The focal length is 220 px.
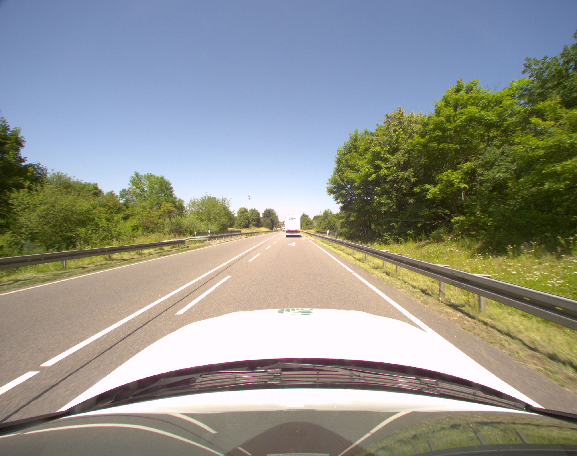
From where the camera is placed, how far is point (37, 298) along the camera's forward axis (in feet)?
16.0

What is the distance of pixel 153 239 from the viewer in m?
16.5

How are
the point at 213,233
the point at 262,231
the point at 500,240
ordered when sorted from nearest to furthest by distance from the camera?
the point at 500,240 → the point at 213,233 → the point at 262,231

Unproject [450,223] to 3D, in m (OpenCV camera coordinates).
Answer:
(9.23, -0.16, 12.62)

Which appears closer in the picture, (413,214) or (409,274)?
(409,274)

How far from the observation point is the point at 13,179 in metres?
13.1

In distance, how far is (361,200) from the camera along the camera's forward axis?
69.2 feet

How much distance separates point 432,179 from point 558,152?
6.62 metres

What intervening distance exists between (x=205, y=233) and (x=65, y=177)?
17278mm

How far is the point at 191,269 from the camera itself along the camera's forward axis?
26.5 ft

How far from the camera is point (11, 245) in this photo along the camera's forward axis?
8920 mm

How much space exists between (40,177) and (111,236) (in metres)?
8.40

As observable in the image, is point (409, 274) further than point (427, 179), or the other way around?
point (427, 179)

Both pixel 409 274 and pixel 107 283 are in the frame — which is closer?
pixel 107 283

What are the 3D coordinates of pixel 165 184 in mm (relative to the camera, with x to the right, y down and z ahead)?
(-22031, -7317, 37450)

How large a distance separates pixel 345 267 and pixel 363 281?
81.0 inches

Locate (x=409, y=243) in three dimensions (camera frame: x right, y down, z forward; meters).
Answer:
(7.35, 1.04, 13.58)

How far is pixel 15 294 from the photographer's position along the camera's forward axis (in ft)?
16.8

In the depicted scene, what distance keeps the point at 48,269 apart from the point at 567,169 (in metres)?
17.2

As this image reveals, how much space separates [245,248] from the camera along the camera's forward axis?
1639 centimetres

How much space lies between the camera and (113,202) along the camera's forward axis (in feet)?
84.6

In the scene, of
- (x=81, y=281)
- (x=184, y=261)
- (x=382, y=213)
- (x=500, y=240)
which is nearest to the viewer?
(x=81, y=281)

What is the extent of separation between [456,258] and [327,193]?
18.0m
